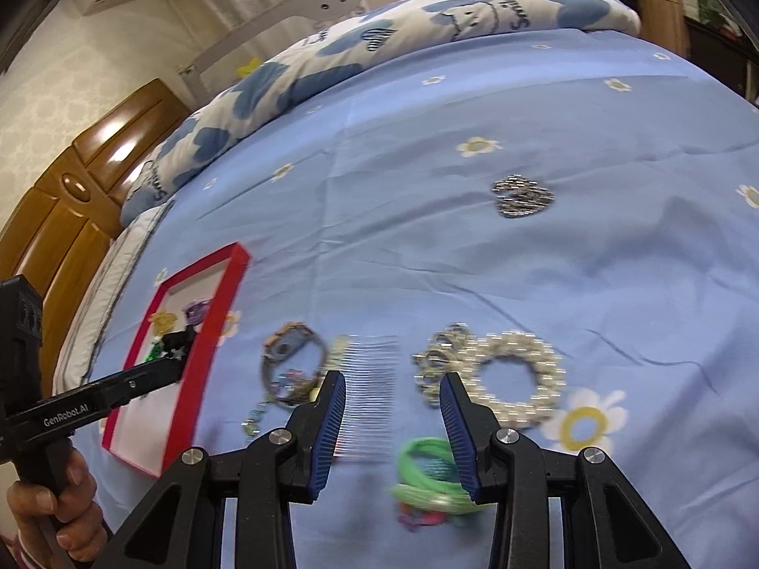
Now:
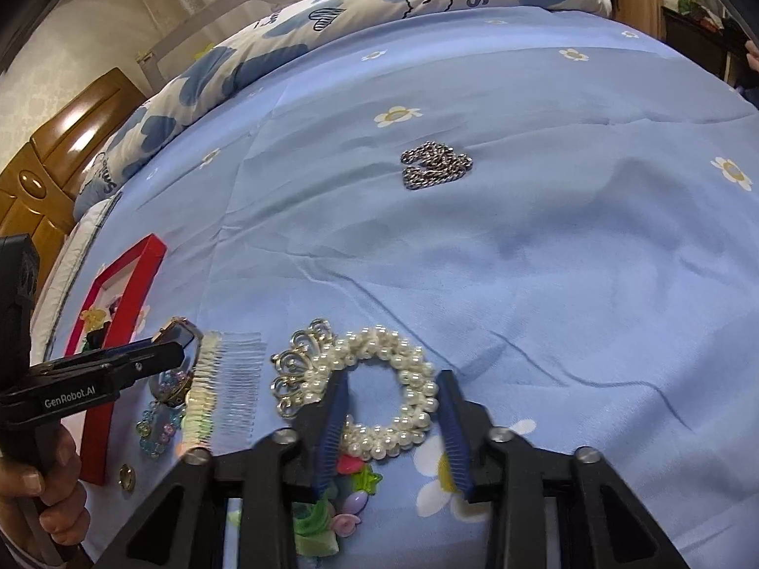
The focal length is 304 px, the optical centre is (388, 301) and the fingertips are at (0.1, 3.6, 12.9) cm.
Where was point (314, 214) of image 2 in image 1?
[423, 233]
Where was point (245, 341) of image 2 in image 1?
[376, 343]
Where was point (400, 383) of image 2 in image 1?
[534, 371]
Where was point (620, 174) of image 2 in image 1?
[668, 211]
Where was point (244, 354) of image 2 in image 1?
[376, 354]
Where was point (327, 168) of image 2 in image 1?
[425, 192]
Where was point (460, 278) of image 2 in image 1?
[561, 292]
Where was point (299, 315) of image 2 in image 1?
[429, 321]
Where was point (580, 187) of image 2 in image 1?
[640, 221]
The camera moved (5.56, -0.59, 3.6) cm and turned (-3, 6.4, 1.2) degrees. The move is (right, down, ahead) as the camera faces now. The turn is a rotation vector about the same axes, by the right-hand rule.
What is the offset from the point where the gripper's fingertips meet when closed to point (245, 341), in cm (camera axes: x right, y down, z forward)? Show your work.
Match in image 1: (376, 343)
Lens distortion: too large to triangulate
Estimated depth ≈ 16.6 cm
Right of the camera ≈ -8.6 cm
Down from the camera ≈ 2.4 cm
From the fingertips = (right, down, depth) - fingertips = (-8.6, 2.4, 16.6) - (0.1, 3.6, 12.9) = (-8.7, -1.2, 3.7) cm
Between the fingers? no
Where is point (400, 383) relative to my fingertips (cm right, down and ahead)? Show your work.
Match in image 1: (534, 371)
Lens distortion: too large to triangulate
Estimated depth ≈ 12.6 cm
Right of the camera = (x - centre x) · depth / focal length = (400 - 388) · 12.6 / 304 = 0.5 cm
Down from the camera = (y - centre y) · depth / focal length = (383 - 301) · 12.6 / 304 = 3.4 cm
From the fingertips = (right, down, depth) - fingertips = (0.5, 3.4, 12.6) - (0.1, 3.6, 12.9) = (0.4, -0.2, -0.3) cm
Between the fingers? yes
